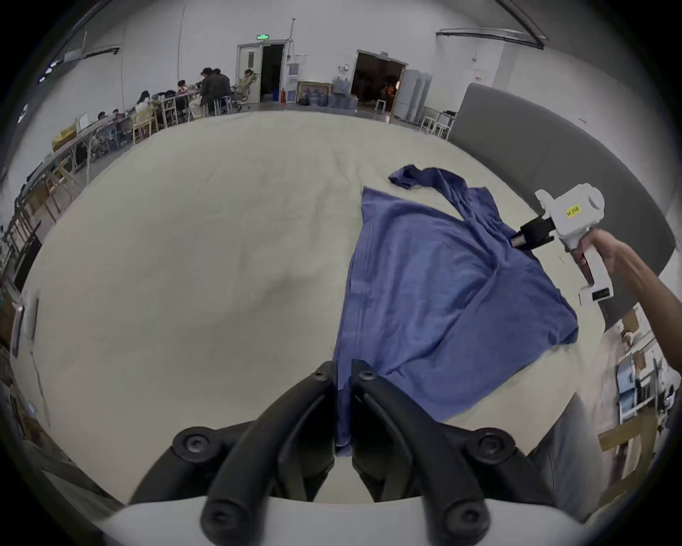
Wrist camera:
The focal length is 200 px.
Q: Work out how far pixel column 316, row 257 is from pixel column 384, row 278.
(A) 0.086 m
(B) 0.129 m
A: A
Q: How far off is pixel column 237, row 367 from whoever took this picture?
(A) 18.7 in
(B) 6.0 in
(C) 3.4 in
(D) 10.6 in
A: B
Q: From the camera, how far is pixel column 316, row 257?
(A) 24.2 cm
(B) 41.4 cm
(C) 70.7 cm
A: A
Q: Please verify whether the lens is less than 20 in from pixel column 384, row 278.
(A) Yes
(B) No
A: A
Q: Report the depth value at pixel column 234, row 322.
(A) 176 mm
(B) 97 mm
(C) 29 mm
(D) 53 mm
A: A
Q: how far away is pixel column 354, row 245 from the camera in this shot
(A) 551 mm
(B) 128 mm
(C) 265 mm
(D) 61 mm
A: C
